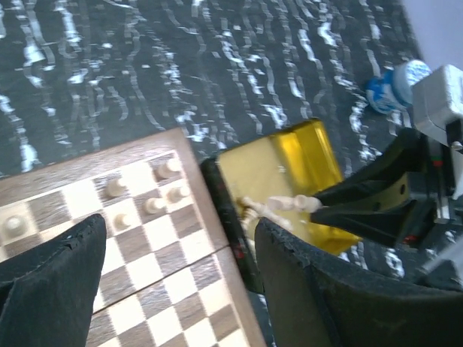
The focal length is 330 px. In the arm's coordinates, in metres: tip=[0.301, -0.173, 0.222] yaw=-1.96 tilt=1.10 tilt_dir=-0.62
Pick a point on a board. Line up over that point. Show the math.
Board: pixel (170, 279)
Spot straight below the gripper: (101, 232)
Error right in the image ≈ 0.068 m
Error up in the image ≈ -0.048 m
Image right, in the arm's axes = (cos(yaw), sin(yaw)) = (cos(-1.96), sin(-1.96)) = (-0.379, -0.925)
Image up, in the arm's axes = (-sin(yaw), cos(yaw)) = (0.925, -0.379)
Move = error right · image right + error up · image up = 0.068 · (-0.379, -0.925) + (-0.048) · (0.925, -0.379) = (-0.070, -0.045) m
Target = tip + move = (0.301, -0.173) + (-0.070, -0.045) = (0.231, -0.218) m
Length of the move = √((-0.070)² + (-0.045)²) = 0.083 m
Lined up to begin with (within 0.02 m)? 0.083 ≥ 0.02, so no
